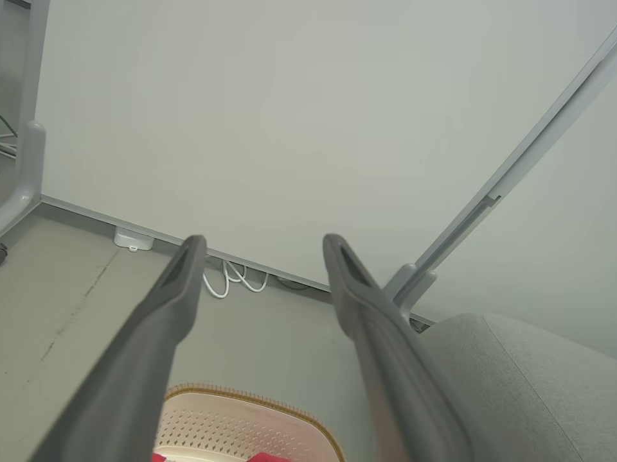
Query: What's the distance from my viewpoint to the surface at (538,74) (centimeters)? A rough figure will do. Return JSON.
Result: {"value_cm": 66}
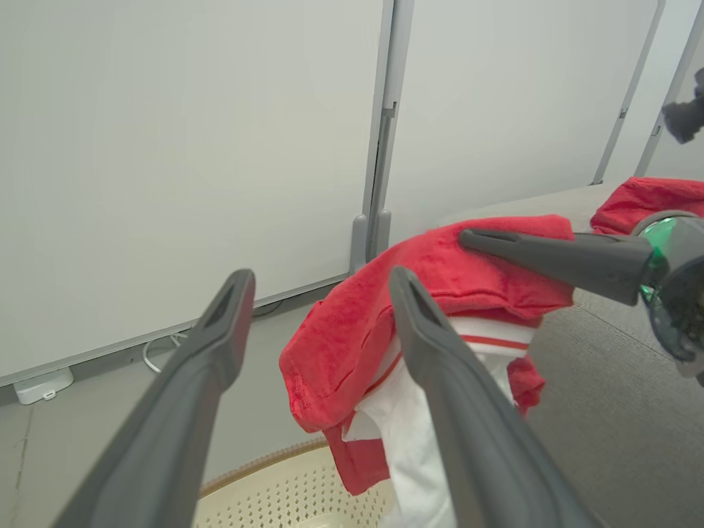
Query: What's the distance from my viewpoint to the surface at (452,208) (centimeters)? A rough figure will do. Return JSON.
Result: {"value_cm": 106}
